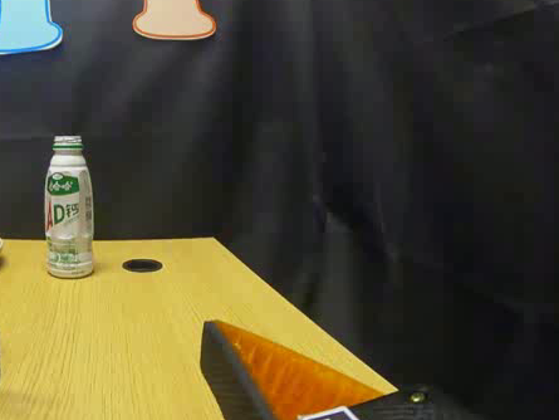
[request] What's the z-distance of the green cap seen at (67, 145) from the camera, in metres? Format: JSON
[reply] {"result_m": 0.434}
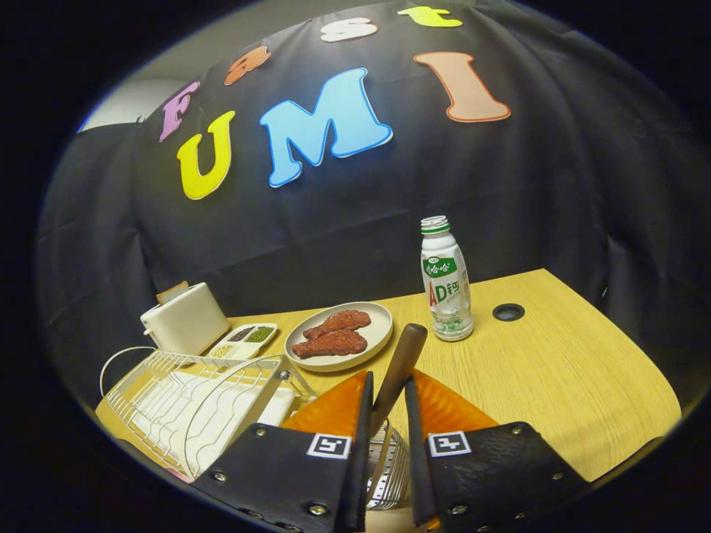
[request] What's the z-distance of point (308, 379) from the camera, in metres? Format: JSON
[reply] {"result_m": 0.327}
